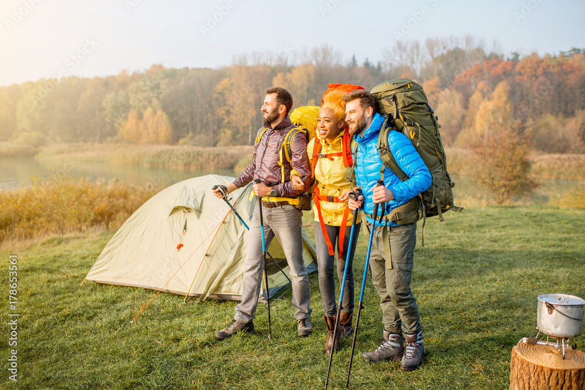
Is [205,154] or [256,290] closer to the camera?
[256,290]

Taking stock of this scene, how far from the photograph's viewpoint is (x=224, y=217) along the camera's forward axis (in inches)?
175

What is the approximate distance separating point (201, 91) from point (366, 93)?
38.6m

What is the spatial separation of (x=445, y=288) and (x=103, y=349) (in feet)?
11.9

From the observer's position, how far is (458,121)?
3691 centimetres

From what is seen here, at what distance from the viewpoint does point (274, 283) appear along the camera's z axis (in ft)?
14.5

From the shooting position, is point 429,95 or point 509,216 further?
point 429,95

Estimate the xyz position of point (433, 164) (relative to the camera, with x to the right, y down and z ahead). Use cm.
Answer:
(97, -21, 258)

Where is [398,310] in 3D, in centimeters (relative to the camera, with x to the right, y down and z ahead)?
(78, 85, 276)

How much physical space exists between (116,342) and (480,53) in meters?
54.7

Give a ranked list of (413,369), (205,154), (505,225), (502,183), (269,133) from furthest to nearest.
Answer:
1. (205,154)
2. (502,183)
3. (505,225)
4. (269,133)
5. (413,369)

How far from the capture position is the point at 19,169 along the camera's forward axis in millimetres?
20750

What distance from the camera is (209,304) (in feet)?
13.4

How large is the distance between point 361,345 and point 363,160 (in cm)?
156

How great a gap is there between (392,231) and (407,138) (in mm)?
634

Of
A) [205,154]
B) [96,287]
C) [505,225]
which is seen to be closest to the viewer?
[96,287]

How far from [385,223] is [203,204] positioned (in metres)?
2.70

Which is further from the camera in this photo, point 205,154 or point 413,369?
point 205,154

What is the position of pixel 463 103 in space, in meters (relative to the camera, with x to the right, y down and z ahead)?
(18.25, -9.74, 40.16)

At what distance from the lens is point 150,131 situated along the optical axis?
34406 millimetres

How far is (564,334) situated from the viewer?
2.03 meters

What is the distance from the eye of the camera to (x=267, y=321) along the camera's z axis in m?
3.58

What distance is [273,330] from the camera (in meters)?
3.40
